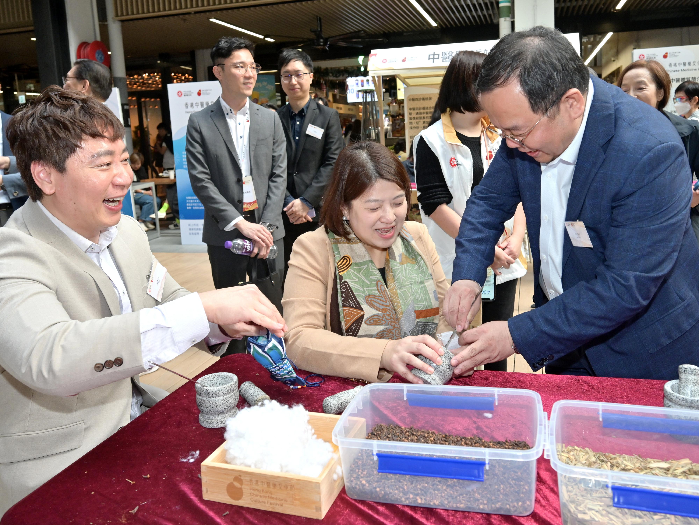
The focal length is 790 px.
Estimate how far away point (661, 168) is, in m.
1.64
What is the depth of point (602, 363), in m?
1.81
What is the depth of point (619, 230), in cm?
168.9
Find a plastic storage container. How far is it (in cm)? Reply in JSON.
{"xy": [444, 461], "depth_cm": 126.1}
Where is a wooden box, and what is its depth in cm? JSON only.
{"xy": [275, 482], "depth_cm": 128.3}
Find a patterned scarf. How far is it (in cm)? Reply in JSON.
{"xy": [382, 297], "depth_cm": 206.0}
